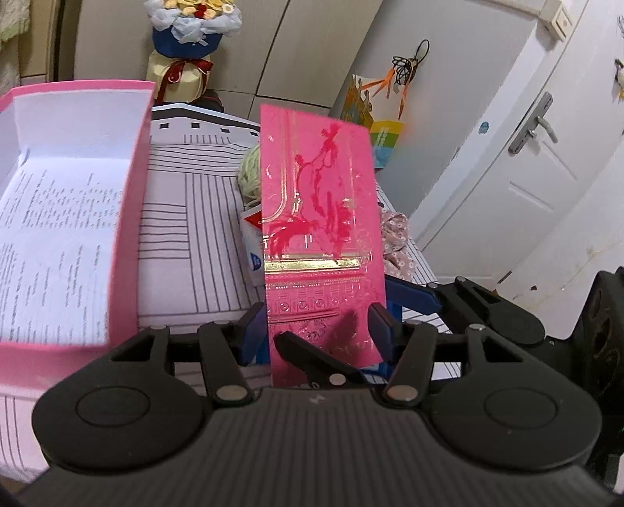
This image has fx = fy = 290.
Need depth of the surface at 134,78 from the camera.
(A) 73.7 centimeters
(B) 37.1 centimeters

A

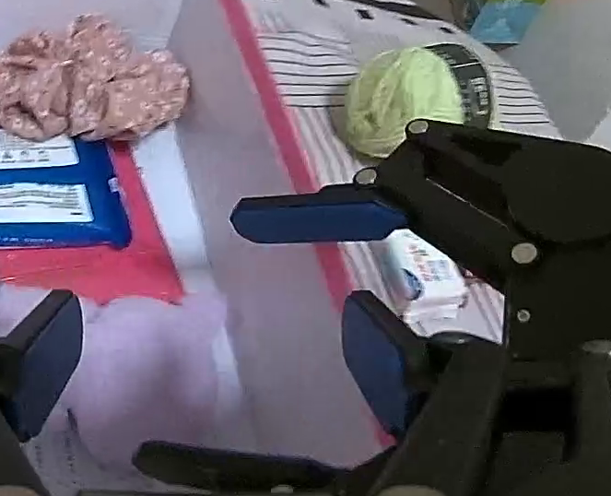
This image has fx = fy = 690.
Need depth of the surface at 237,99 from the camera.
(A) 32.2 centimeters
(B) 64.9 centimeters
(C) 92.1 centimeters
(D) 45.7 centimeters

A

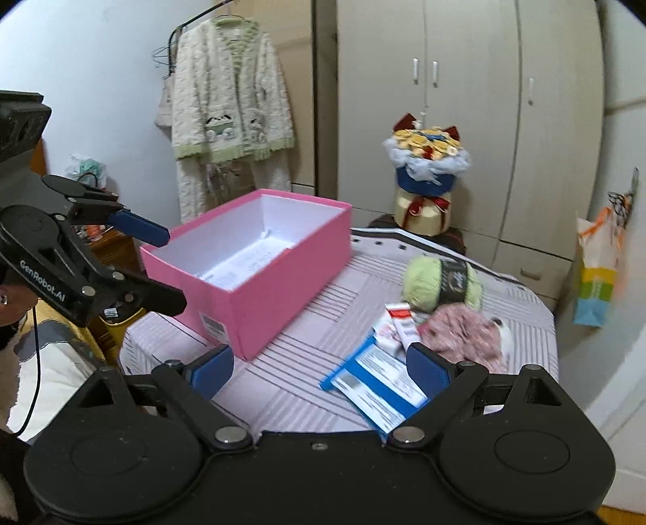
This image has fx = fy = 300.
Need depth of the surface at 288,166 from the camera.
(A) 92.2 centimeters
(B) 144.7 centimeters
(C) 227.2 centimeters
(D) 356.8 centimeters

B

